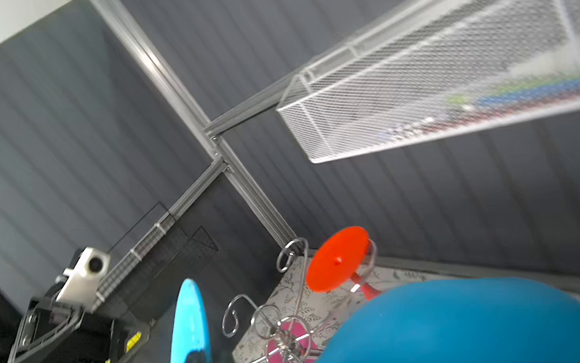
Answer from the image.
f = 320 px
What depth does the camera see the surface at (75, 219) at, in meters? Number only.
0.674

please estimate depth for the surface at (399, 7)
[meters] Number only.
0.450

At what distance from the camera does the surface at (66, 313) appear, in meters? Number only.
0.269

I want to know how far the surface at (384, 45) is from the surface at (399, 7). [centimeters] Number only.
4.1

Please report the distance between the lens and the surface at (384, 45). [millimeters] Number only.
468

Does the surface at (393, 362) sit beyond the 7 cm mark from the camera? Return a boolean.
true

